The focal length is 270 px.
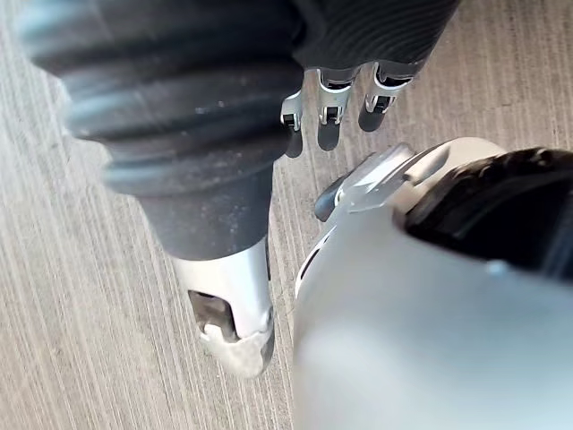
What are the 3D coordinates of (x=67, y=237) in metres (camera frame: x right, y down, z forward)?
(-0.532, 0.032, 0.668)

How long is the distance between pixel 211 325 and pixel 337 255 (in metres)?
0.072

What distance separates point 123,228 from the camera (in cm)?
65.2

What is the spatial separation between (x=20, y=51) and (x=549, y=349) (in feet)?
3.472

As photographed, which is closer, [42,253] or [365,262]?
[365,262]

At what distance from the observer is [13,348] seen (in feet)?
2.287

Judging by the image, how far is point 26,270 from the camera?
2.242 ft

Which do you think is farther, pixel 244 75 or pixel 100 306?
pixel 100 306

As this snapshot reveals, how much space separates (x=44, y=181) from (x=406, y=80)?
2.779ft

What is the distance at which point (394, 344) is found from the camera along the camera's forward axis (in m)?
0.076

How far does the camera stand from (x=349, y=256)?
120 millimetres

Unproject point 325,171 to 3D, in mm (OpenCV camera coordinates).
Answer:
(98, -116, 584)

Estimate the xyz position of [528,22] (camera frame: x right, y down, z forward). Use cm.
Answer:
(51.3, -41.8, 53.5)

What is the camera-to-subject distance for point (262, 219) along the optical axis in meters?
0.065

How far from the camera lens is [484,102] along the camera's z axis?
0.550 m

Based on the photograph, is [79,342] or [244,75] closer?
[244,75]

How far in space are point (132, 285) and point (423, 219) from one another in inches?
28.29

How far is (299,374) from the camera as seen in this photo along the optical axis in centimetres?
9.2

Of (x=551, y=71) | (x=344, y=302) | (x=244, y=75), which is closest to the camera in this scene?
(x=244, y=75)

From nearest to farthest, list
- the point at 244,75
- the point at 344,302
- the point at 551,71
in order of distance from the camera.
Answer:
the point at 244,75, the point at 344,302, the point at 551,71

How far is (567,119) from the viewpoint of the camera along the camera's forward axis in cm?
53.8

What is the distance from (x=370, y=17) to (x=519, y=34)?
2.455ft
